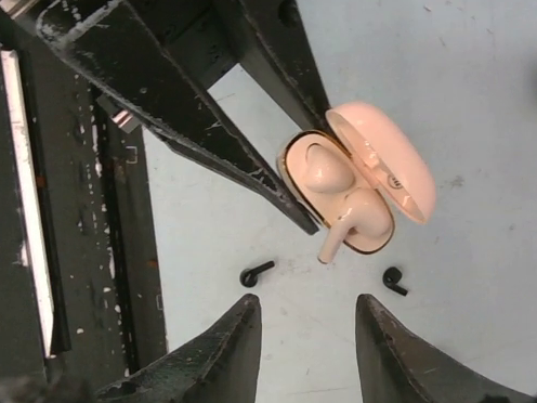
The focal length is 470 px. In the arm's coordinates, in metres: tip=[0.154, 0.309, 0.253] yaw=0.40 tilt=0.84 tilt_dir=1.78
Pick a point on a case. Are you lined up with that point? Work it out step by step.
Case: at (355, 196)
Going straight down, the gripper lands at: (251, 248)
Gap right in the picture ≈ 0.022 m
Gap up in the picture ≈ 0.033 m
Picture right, in the arm's axes = (cos(yaw), sin(yaw)) = (cos(0.40), sin(0.40)) = (0.921, 0.389)
Picture up, in the arm's axes = (-sin(yaw), cos(yaw)) = (-0.389, 0.921)
Move = gap right × picture right + gap up × picture up = 0.022 × (0.921, 0.389) + 0.033 × (-0.389, 0.921) = (0.007, 0.039) m
New position = tip + move = (0.154, 0.309) + (0.007, 0.039) = (0.161, 0.348) m
Distance to move = √(0.007² + 0.039²) = 0.040 m
Lined up (within 0.02 m)? 0.040 ≥ 0.02, so no
